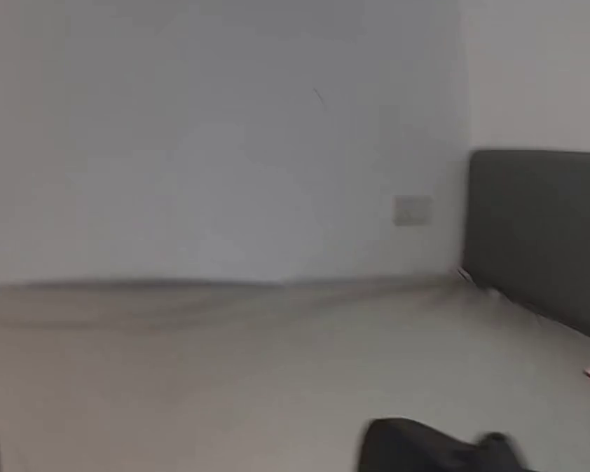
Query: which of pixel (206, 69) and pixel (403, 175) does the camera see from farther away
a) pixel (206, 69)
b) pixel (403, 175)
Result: b
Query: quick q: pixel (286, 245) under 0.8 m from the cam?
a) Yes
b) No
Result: b
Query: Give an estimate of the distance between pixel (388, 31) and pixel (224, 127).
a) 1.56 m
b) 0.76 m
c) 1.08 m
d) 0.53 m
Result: b
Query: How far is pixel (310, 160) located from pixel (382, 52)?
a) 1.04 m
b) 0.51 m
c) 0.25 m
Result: b
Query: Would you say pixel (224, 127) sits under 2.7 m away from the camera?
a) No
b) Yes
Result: b
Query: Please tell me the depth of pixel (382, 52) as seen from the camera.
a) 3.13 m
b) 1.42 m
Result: b
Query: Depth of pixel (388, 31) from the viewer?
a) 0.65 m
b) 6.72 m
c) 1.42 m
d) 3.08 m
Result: c
